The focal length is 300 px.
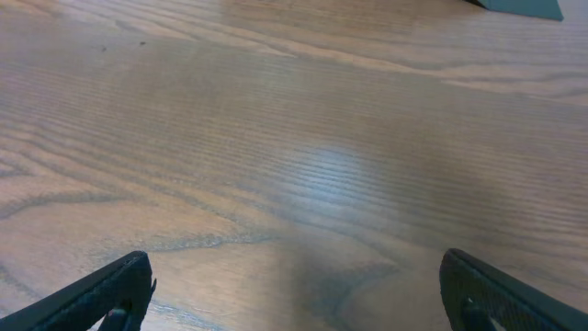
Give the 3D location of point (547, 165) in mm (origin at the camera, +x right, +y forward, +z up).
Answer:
(198, 228, -1)

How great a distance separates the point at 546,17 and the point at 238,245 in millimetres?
416

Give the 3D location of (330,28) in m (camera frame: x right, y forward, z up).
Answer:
(0.042, 0.322, 0.147)

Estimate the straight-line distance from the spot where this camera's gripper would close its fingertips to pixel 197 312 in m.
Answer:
0.109

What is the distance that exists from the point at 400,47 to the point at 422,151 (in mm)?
130

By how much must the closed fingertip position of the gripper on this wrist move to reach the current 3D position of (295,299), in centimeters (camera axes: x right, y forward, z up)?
(0.3, 8.3, -4.6)

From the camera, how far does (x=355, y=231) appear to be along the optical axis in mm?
200

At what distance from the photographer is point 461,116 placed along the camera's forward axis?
0.255m

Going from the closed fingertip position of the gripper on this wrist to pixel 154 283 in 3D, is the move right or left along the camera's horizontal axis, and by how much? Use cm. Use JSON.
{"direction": "left", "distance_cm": 8.3}

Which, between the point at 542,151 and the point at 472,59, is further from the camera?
the point at 472,59

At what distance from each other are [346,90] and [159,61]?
0.606ft

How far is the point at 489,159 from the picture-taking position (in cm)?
23.1

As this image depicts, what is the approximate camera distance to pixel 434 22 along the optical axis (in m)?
0.330

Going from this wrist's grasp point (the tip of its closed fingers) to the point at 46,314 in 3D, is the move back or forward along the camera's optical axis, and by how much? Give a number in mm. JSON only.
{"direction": "back", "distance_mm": 33}

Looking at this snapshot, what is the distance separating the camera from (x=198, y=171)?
8.84 inches

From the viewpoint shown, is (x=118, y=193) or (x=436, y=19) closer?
(x=118, y=193)

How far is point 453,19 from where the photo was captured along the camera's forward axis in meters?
0.333

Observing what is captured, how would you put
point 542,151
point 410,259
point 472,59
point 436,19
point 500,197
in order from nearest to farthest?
point 410,259 < point 500,197 < point 542,151 < point 472,59 < point 436,19

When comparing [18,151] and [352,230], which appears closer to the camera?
[352,230]

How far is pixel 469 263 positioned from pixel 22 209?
26.9 centimetres

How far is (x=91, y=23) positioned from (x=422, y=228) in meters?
0.387

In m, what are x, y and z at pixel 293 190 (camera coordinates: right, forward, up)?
(0.002, 0.216, -0.020)

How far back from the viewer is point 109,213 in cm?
20.6

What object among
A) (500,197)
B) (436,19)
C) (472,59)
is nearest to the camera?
(500,197)

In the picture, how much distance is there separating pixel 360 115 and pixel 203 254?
0.166 m

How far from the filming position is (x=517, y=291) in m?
0.065

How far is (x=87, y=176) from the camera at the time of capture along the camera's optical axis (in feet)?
0.727
